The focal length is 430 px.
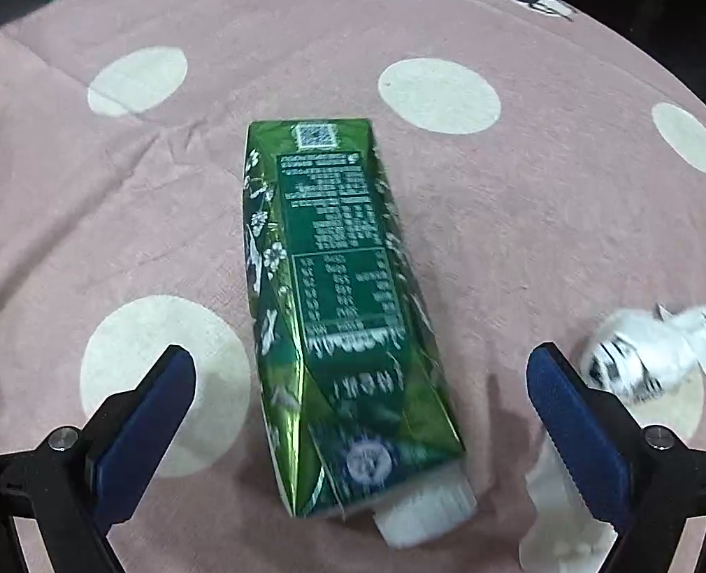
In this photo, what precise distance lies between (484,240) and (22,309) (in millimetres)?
207

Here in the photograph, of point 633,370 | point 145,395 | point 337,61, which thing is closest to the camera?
point 145,395

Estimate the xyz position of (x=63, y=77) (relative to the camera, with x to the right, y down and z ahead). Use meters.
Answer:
(-0.201, -0.134, 0.218)

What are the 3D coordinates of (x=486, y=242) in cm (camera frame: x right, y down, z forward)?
(5.7, -1.8, 17.7)

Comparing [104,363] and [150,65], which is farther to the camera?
[150,65]

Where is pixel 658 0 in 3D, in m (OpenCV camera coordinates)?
(0.828, -0.737, 0.738)

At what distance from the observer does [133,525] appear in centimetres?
11.9

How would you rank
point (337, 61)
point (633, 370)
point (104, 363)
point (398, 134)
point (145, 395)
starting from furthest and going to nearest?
point (337, 61)
point (398, 134)
point (104, 363)
point (633, 370)
point (145, 395)

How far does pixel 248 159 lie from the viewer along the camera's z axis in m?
0.130

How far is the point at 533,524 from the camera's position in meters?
0.127

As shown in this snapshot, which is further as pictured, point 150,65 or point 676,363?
point 150,65

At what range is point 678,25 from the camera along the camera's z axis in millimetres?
726

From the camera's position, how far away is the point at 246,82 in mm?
217

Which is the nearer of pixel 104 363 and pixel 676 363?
pixel 676 363

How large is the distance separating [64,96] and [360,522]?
0.282 metres

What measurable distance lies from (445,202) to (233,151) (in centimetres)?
10.3

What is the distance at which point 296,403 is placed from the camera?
9.5 centimetres

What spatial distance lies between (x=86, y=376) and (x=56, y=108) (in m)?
0.177

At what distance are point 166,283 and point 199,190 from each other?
47 millimetres

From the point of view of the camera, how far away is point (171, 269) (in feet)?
0.536

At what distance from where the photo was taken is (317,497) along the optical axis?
86 mm

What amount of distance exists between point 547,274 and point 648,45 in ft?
3.975

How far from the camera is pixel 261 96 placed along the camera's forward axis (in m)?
0.211
